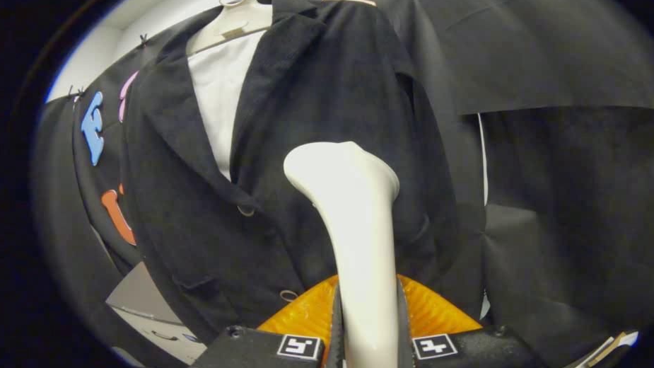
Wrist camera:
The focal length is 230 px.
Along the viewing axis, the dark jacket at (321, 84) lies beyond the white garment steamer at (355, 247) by 9 cm.
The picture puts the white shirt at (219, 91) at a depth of 22 cm.
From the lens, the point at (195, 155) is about 19 cm away.
